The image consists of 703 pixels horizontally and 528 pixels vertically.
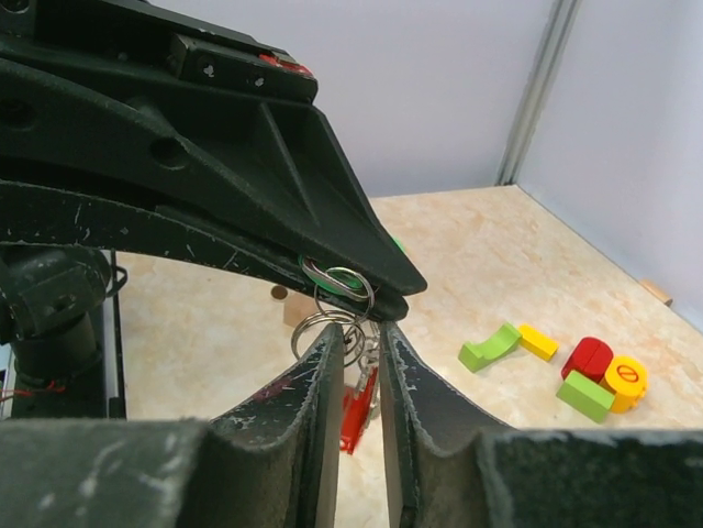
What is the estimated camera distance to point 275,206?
138 millimetres

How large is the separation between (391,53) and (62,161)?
683mm

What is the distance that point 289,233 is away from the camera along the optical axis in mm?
136

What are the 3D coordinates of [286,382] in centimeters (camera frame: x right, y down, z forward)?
(-1.3, 2.4, 9.6)

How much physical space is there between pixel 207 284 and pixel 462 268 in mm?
347

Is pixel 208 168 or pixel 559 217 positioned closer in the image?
pixel 208 168

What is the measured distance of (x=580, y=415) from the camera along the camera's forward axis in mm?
489

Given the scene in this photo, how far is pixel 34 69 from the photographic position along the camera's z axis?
11.1 centimetres

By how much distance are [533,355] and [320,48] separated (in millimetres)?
504

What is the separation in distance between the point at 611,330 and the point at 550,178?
1.190ft

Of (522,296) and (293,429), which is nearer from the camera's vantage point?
(293,429)

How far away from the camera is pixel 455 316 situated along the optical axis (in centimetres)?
59.3

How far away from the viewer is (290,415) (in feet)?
0.260

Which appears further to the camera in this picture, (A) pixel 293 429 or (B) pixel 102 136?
(B) pixel 102 136

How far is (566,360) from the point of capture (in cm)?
55.1

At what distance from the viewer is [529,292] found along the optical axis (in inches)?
25.64

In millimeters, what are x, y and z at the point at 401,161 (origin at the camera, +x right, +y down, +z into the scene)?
(91, -184, 851)
